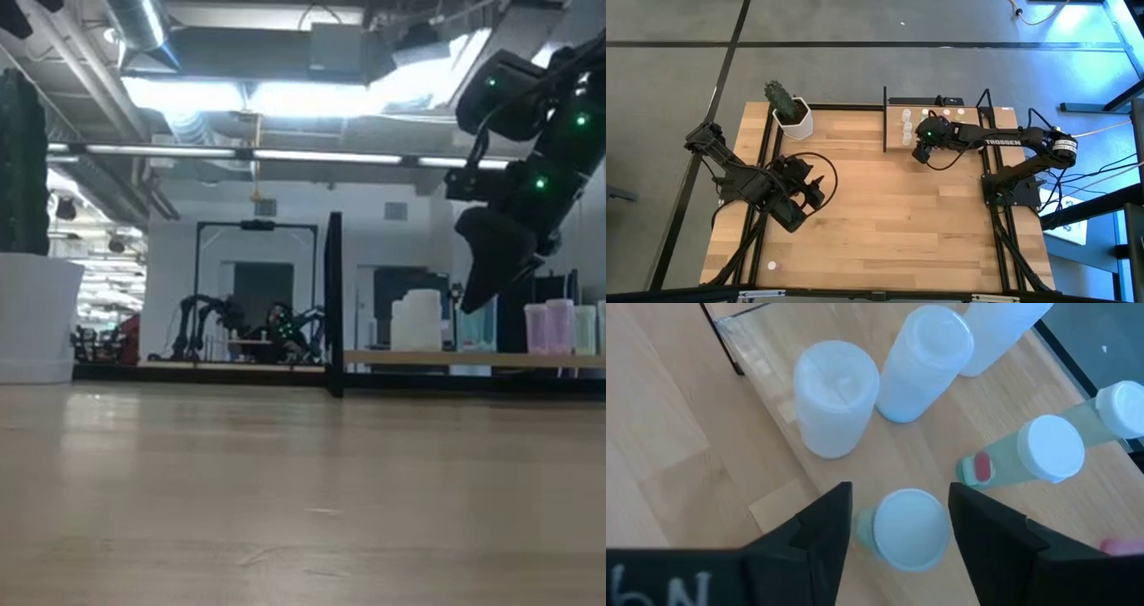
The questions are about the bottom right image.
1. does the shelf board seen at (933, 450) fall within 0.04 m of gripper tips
No.
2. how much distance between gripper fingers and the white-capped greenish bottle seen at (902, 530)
About 0.022 m.
